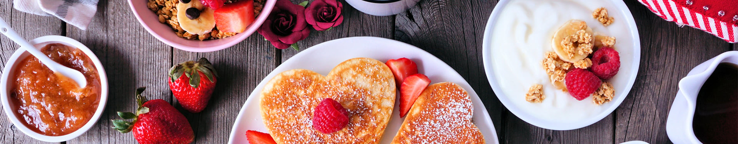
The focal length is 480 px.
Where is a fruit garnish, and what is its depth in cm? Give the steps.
Pixel: (193, 83)
Endpoints: (190, 111), (195, 61)
Span in pixels = √((195 - 190)² + (111 - 61)²) = 50 px
Actual span ≈ 4.2 cm
Distance from the camera = focal length × actual span / span in pixels = 480 × 4.2 / 50 = 40.3 cm
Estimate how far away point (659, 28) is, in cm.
42.7
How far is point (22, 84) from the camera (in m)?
0.409
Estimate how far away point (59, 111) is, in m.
0.412
